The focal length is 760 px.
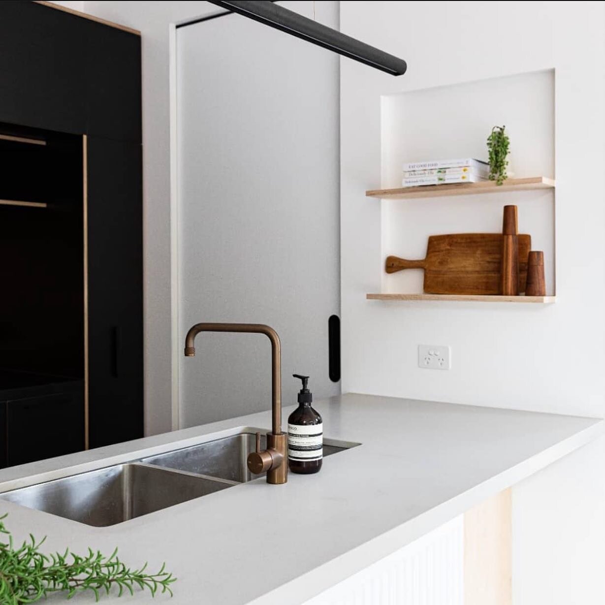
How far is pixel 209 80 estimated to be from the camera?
3344 mm

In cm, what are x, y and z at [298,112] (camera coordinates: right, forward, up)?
(-2, 304, 76)

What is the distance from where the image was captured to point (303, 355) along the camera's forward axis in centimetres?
304

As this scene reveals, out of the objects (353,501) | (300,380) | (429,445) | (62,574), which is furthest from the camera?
(300,380)

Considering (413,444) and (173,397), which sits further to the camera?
(173,397)

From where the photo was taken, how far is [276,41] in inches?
122

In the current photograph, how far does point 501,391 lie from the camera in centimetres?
251

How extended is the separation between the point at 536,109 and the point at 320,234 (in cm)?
94

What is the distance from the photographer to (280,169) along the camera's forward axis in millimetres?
3105

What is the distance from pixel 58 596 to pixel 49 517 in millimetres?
365

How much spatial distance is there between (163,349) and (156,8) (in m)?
1.56

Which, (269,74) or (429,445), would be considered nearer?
(429,445)

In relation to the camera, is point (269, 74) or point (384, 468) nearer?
point (384, 468)

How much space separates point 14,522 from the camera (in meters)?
1.38

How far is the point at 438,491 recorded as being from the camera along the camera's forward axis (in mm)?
1553

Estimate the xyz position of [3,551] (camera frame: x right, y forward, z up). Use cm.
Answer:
(-42, 105, -35)

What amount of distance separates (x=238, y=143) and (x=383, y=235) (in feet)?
2.87

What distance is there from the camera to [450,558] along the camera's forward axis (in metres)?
1.95

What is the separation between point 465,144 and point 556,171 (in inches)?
13.7

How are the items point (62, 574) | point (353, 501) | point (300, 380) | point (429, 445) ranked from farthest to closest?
point (300, 380)
point (429, 445)
point (353, 501)
point (62, 574)

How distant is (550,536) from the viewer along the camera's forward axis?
7.87 feet

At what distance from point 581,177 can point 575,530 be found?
43.1 inches

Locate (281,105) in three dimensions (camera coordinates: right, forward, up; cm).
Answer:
(-9, 310, 81)
